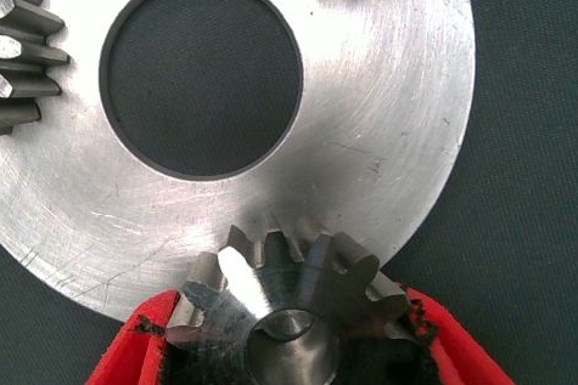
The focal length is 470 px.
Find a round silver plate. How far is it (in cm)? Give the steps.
Position in the image: (112, 231)
Opposite edges: (40, 106), (469, 106)
Size in the image = 469 - 40 = 429 px
Physical size ≈ 11.0 cm
Depth = focal length × physical size / size in the image = 470 × 11.0 / 429 = 12.1 cm
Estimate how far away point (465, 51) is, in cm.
11.8
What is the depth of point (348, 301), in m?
0.075
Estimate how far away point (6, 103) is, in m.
0.102
